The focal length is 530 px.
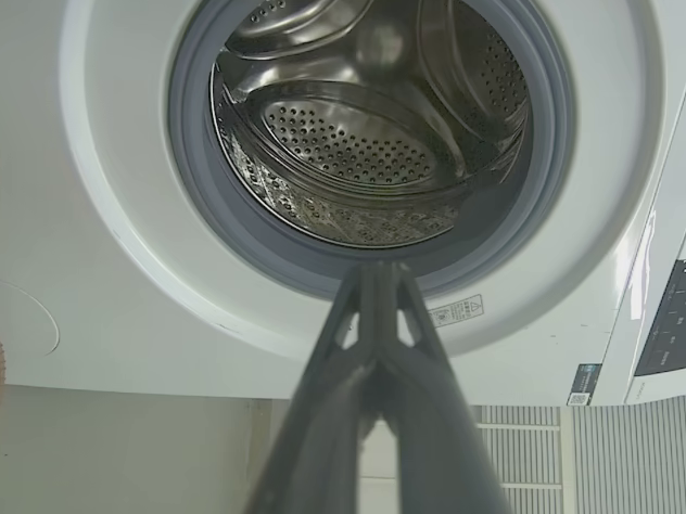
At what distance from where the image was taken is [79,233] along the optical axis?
1.729ft

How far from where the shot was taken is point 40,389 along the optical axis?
0.798m

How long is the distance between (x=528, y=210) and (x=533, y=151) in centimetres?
5.8

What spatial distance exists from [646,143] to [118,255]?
48.8 centimetres

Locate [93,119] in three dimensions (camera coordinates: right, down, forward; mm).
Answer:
(-212, -118, 473)

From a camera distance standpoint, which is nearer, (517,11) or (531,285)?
(517,11)

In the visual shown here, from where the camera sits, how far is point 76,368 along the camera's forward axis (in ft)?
2.109

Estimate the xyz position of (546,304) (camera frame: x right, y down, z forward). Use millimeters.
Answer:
(203, 47, 520)

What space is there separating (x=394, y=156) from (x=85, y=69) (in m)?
0.490

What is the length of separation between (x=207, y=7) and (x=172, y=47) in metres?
0.046

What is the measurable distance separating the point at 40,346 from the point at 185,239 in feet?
0.780

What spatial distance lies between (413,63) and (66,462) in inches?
31.61

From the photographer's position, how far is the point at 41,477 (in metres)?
0.800

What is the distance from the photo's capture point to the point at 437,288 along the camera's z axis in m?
0.534

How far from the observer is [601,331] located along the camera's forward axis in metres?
0.524

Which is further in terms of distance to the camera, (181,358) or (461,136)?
(461,136)

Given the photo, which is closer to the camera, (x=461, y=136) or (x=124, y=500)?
(x=461, y=136)

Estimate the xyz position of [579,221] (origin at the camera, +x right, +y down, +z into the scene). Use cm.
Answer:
(21.6, -3.3, 47.1)

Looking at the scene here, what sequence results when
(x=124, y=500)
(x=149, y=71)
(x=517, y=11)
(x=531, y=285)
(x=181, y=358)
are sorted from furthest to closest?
(x=124, y=500)
(x=181, y=358)
(x=531, y=285)
(x=149, y=71)
(x=517, y=11)

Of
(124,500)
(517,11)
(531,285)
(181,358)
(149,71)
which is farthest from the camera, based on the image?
(124,500)

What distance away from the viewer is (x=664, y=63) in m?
0.374

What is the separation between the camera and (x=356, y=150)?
0.845 meters

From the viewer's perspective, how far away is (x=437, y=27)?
724mm
